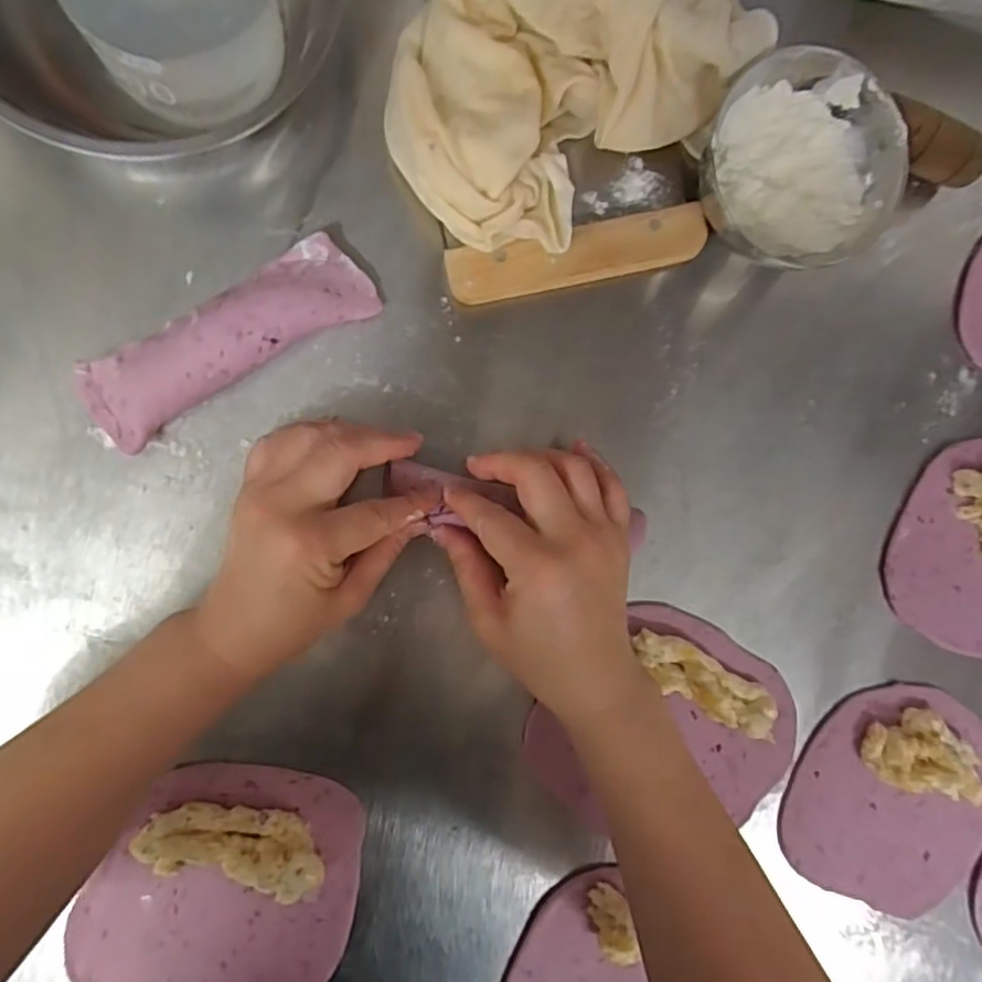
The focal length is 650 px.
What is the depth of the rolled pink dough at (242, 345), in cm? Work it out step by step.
Edges: (91, 419), (360, 267)
Physical size: about 15.9 cm
Size in pixels = sqrt((360 - 91)^2 + (419 - 267)^2) = 309 px
Distance from the camera = focal length * physical size / size in pixels = 650 * 15.9 / 309 = 33.4 cm
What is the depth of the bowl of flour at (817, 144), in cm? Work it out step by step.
Edges: (803, 45), (803, 268)
Physical size: about 12.5 cm
Size in pixels = 268 - 45 = 223 px
Distance from the camera = focal length * physical size / size in pixels = 650 * 12.5 / 223 = 36.4 cm
